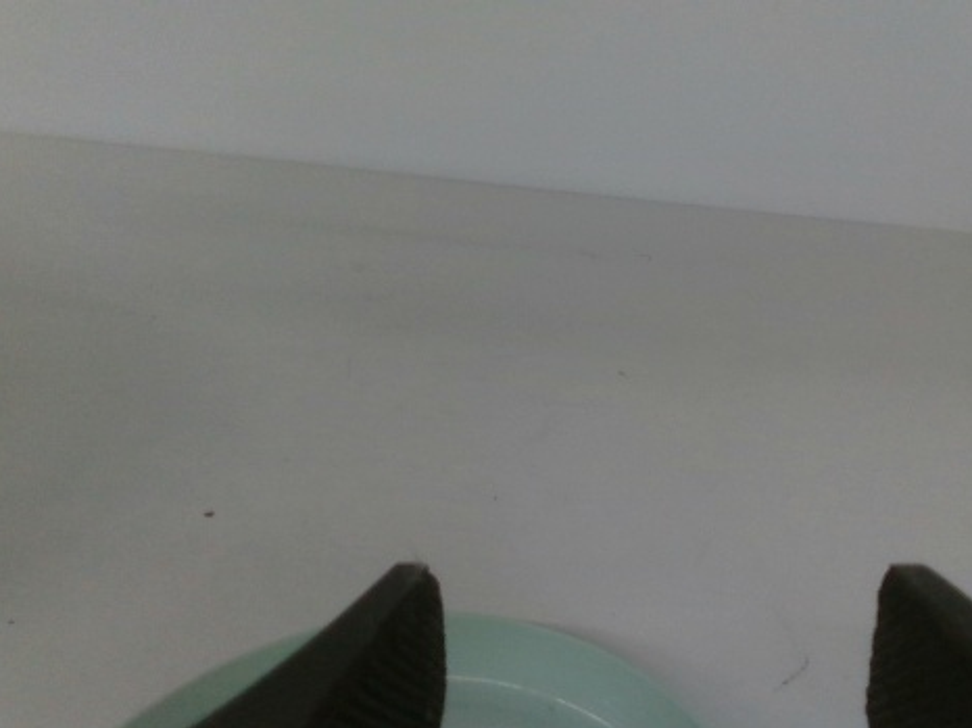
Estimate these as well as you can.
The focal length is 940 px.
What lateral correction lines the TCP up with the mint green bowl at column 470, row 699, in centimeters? Left by 5.0 cm.
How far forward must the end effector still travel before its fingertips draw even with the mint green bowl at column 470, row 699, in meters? 0.128 m.
